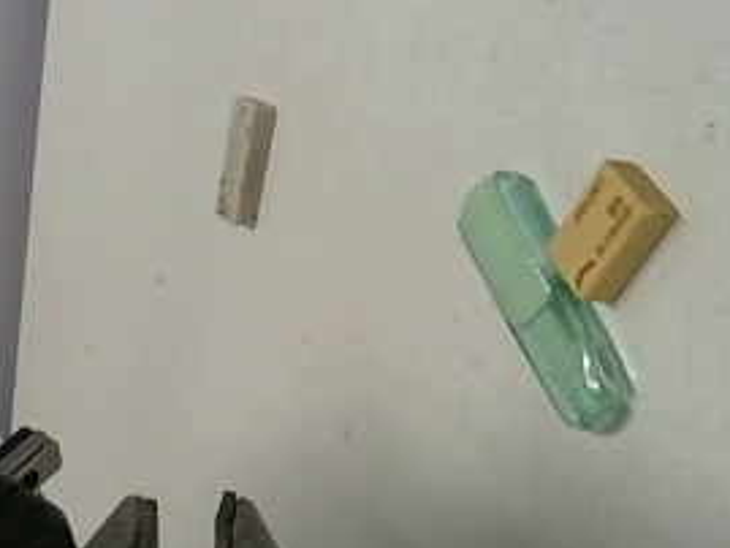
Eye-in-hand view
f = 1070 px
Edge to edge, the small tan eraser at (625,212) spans 2.3 cm.
